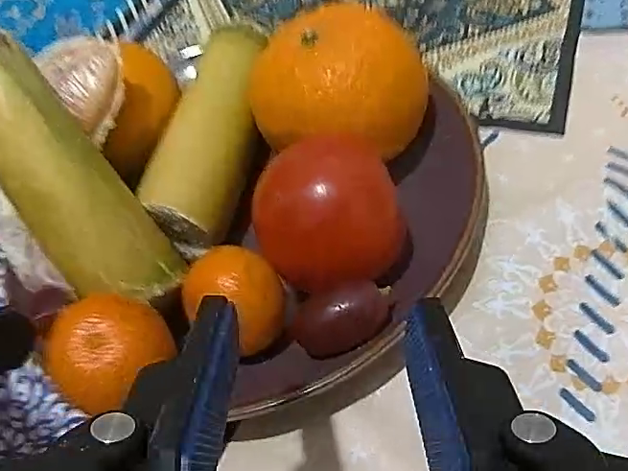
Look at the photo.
> Toward the red tomato near (325,198): must the brown plate near (442,193) shift left or right in the frame?
left
> Horizontal direction for moving the orange near (336,67) to the brown plate near (442,193)? (left/right)
right
> Is the 3 centimetres finger gap wide enough to fit the red tomato near (325,198)? (yes/no)
No
> To reach the red tomato near (325,198), which vertical direction in the picture must the orange near (336,67) travel?
down
